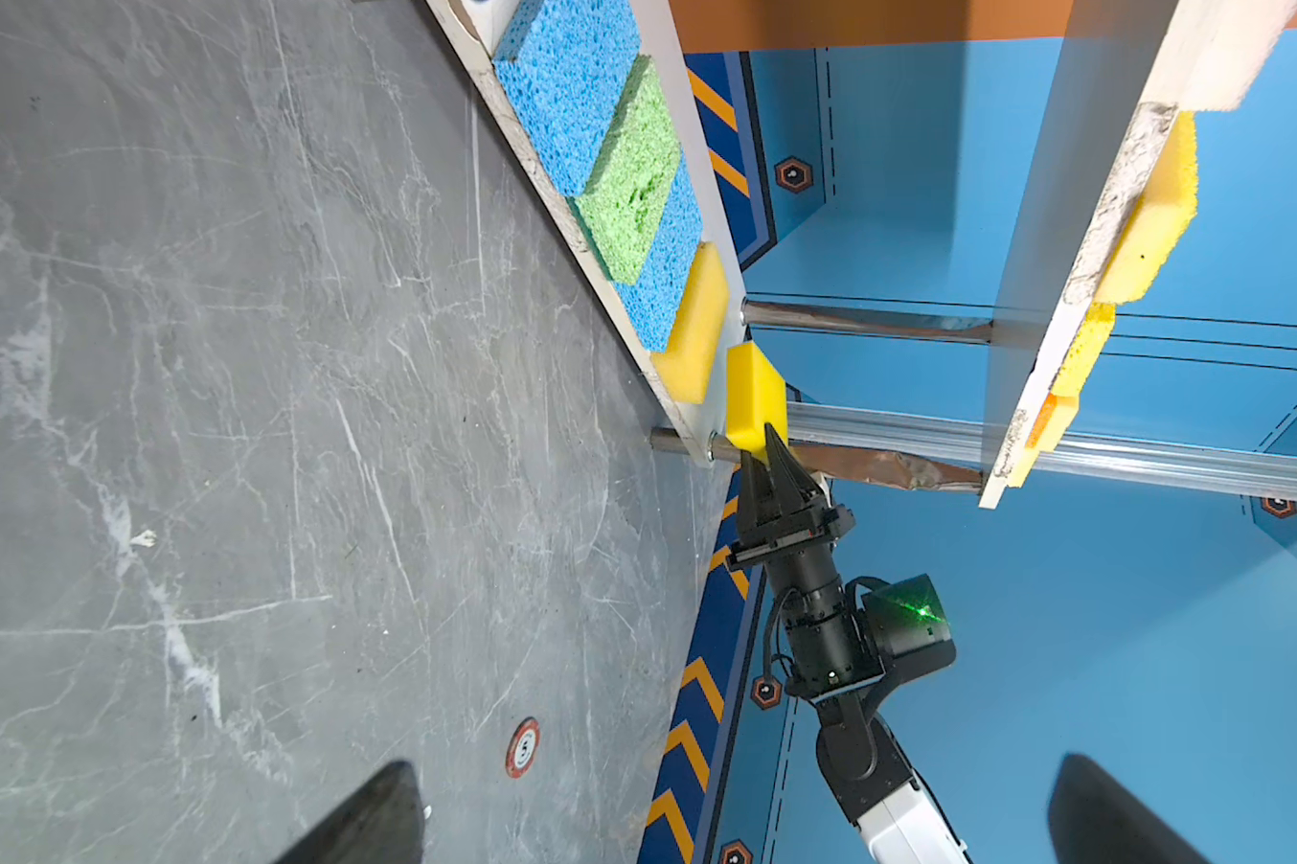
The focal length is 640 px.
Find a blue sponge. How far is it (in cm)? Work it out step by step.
Pixel: (650, 297)
Edges: (636, 330), (686, 173)
Span in pixels = √((686 − 636)² + (330 − 173)²) = 165 px
Actual span ≈ 11.9 cm
Depth = focal length × actual span / span in pixels = 640 × 11.9 / 165 = 46.2 cm
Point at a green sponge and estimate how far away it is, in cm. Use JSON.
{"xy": [619, 205], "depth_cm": 38.1}
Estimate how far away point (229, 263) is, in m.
0.255
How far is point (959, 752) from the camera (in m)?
0.835
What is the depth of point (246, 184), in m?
0.258
